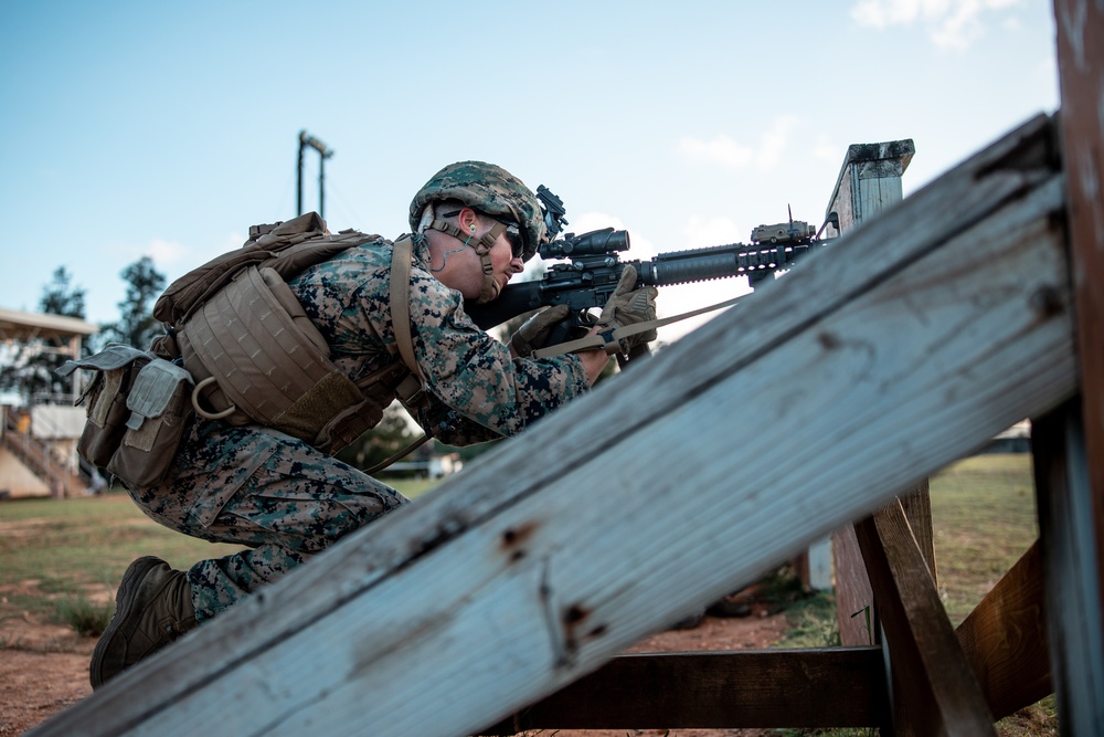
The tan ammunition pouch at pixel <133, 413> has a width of 0.21 metres.
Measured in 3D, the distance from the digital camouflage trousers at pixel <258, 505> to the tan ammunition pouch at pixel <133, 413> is 0.32 metres.
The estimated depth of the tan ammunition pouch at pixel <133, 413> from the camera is 2.28 metres.
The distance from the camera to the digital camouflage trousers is 2.27 metres.
